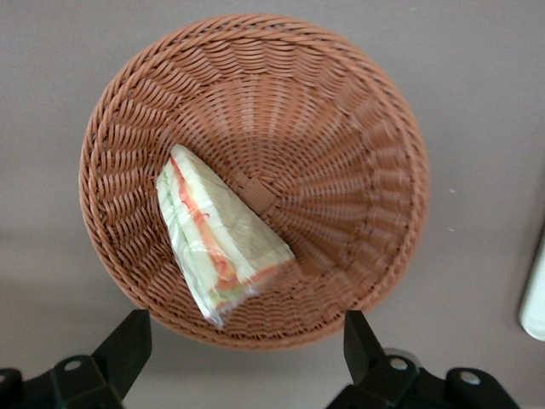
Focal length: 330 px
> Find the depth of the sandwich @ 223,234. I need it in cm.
23.5
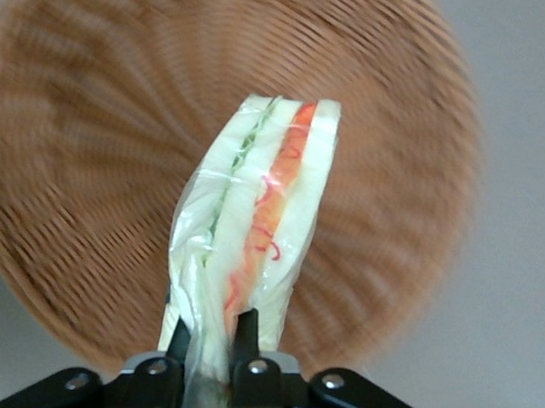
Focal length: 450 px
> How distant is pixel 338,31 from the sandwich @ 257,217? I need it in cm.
16.6
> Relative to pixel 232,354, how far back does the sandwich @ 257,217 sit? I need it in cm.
2.5
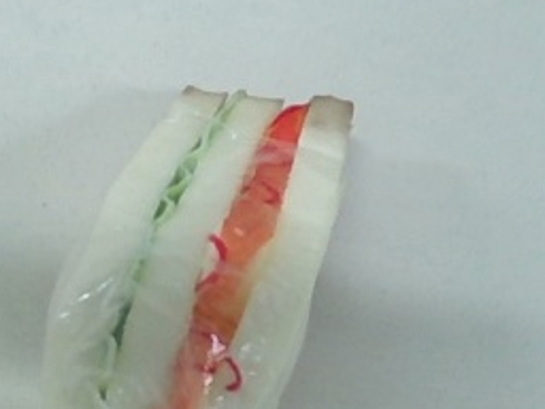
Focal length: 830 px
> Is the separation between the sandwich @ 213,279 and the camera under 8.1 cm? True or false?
false
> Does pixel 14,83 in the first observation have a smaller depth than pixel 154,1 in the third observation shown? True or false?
false
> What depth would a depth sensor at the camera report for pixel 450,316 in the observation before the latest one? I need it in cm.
33.5
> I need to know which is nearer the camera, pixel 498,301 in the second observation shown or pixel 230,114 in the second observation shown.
pixel 230,114 in the second observation shown
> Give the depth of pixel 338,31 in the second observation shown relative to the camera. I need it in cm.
27.2
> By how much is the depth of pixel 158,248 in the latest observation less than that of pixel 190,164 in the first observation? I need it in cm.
11.1
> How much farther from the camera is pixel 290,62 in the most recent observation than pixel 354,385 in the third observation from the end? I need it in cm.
15.4
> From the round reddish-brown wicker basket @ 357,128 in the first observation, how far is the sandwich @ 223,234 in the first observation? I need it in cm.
15.5
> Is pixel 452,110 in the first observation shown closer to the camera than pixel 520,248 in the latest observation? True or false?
false
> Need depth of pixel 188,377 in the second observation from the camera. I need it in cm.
12.8
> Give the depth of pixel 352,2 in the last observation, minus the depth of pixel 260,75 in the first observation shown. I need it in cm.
-3.9
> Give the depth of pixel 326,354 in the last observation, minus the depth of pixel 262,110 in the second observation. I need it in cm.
7.1
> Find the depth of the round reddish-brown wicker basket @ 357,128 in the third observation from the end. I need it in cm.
29.4
